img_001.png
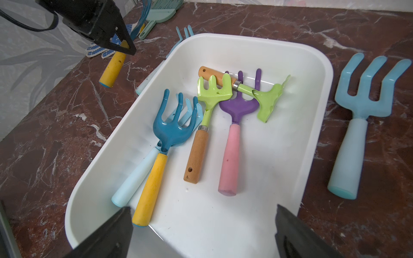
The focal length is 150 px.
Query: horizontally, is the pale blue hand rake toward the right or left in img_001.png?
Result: right
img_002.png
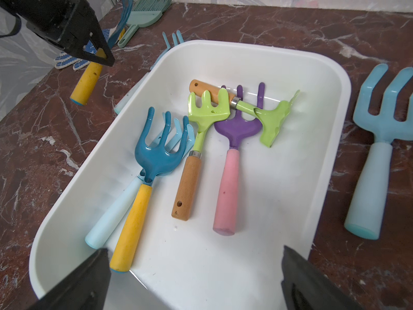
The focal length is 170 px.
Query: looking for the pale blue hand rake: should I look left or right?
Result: right
